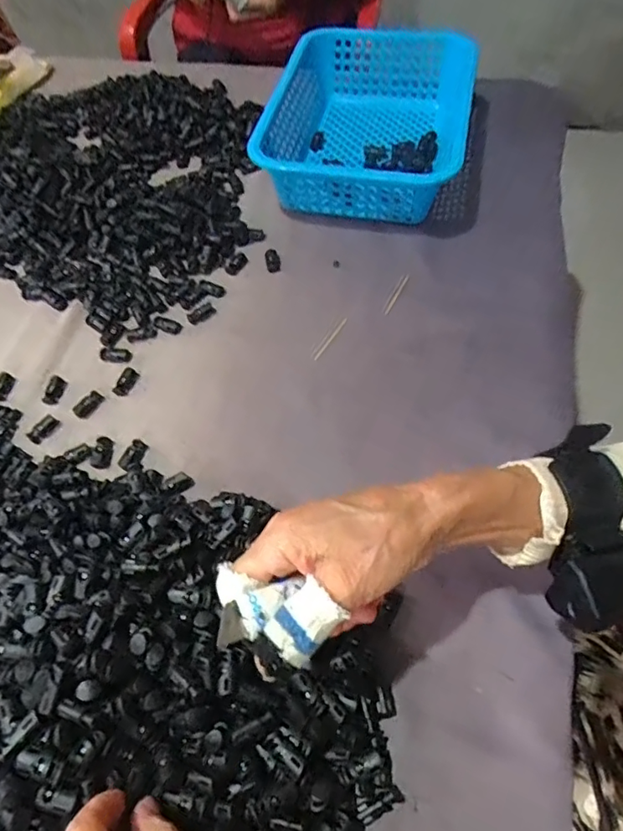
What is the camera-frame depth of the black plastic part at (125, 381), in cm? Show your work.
Edge pixels: (134, 369), (117, 395)
Actual size parallel to the image plane ≈ 2.9 cm
Size in pixels = sqrt((134 - 117)^2 + (395 - 369)^2) = 31 px
Focal length ≈ 540 px
Depth = focal length * actual size / size in pixels = 540 * 2.9 / 31 = 50.5 cm
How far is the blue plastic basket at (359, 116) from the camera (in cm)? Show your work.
Edge pixels: (251, 134), (468, 134)
Actual size parallel to the image plane ≈ 25.3 cm
Size in pixels = 468 - 251 = 217 px
Depth = focal length * actual size / size in pixels = 540 * 25.3 / 217 = 63.0 cm
